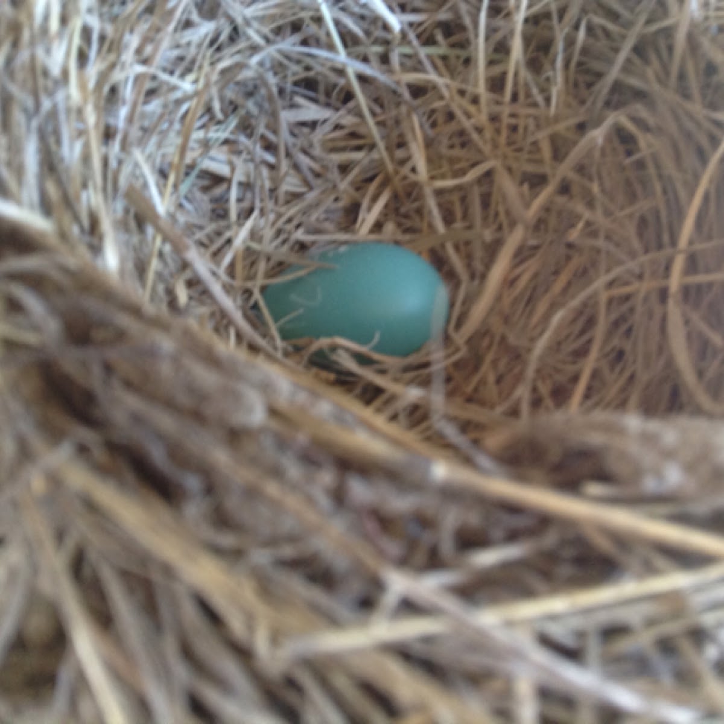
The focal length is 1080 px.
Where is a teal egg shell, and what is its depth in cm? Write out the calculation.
Position in the image: (362, 300)
Endpoints: (264, 298), (448, 300)
Size in pixels = √((448 − 264)² + (300 − 298)²) = 184 px
Physical size ≈ 2.8 cm
Distance from the camera = focal length × physical size / size in pixels = 1080 × 2.8 / 184 = 16.4 cm
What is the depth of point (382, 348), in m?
0.165
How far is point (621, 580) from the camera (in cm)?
10.8
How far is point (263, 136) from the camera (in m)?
0.172
